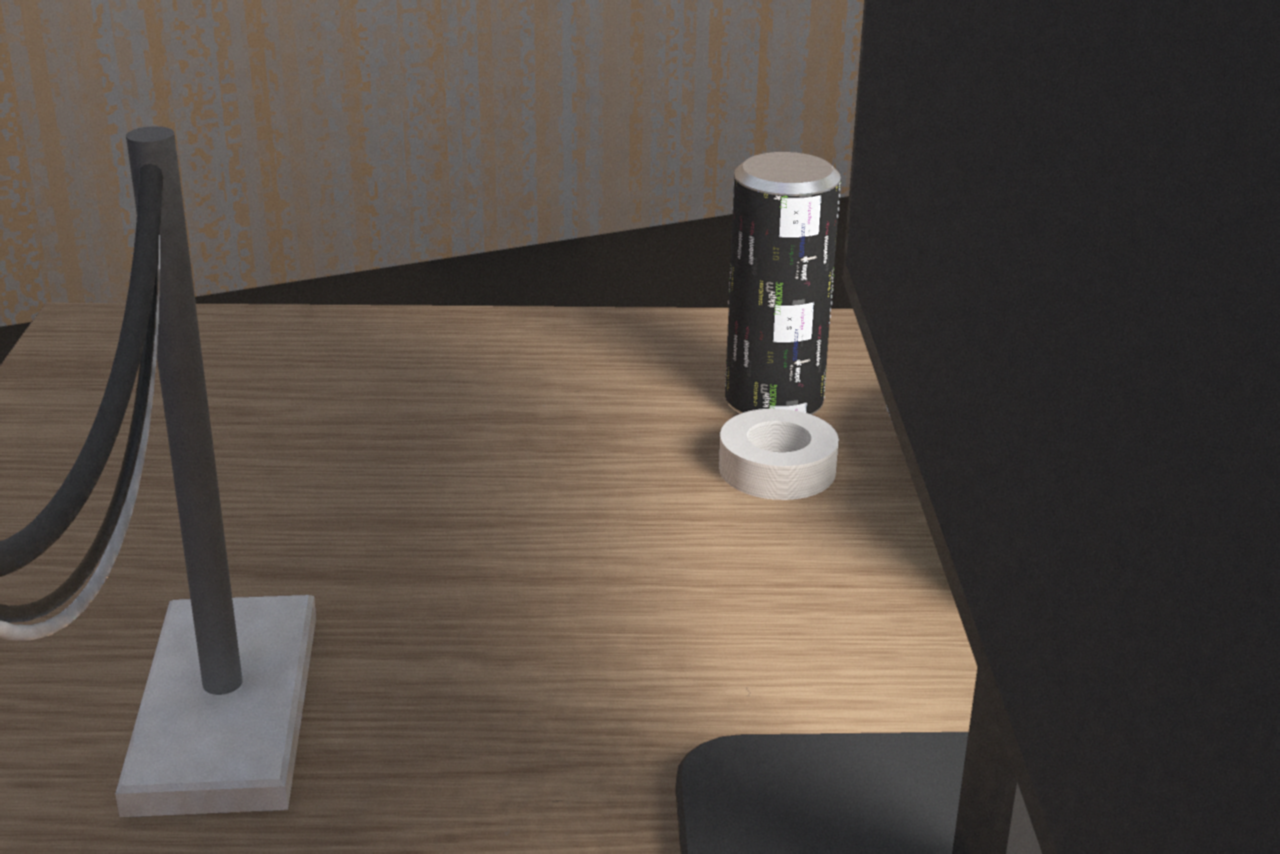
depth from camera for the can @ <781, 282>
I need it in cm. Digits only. 84
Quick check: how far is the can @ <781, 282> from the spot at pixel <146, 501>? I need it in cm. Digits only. 33
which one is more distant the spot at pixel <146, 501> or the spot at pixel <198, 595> spot at pixel <146, 501>
